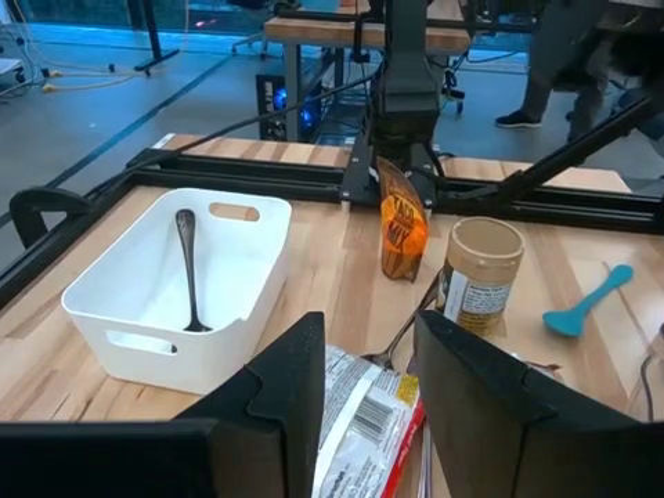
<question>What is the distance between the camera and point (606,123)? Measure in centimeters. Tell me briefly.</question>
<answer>Depth: 50.6 centimeters.</answer>
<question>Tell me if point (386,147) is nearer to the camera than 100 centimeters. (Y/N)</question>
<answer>Y</answer>
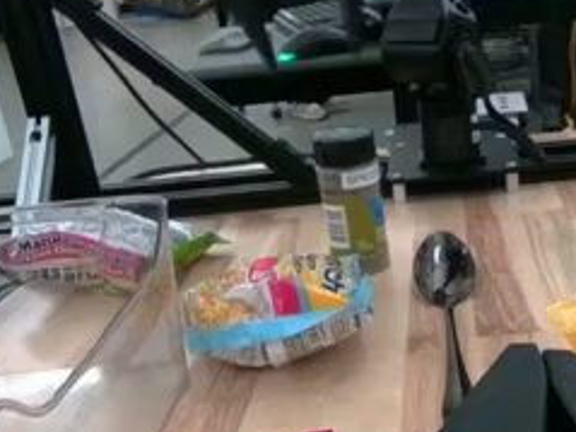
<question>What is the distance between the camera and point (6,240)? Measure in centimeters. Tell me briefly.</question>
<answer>Depth: 65.6 centimeters.</answer>
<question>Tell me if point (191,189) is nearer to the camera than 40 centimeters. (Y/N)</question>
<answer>N</answer>
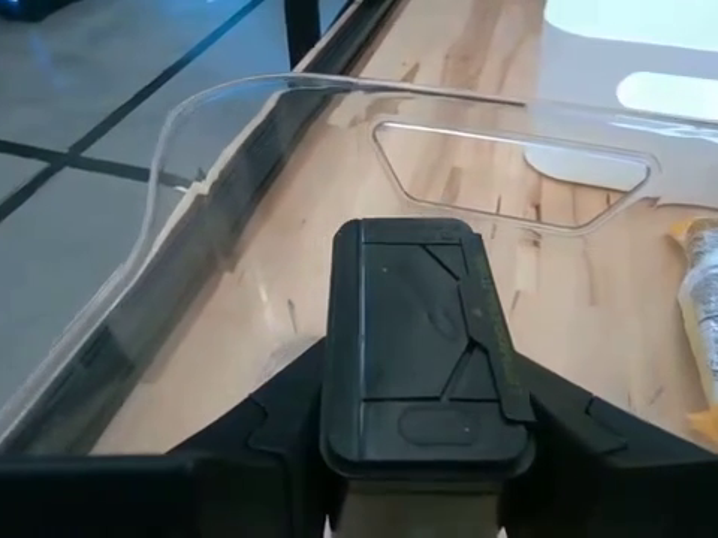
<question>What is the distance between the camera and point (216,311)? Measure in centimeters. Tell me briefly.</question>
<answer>Depth: 21.5 centimeters.</answer>
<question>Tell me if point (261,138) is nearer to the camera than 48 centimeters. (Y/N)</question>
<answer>Y</answer>
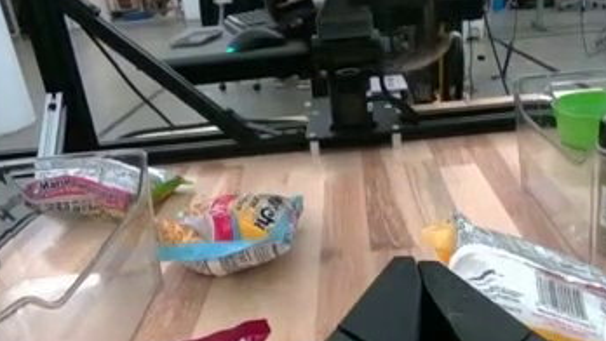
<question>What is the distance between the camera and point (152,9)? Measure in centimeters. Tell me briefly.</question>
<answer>Depth: 466.6 centimeters.</answer>
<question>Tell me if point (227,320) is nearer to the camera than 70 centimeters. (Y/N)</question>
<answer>Y</answer>
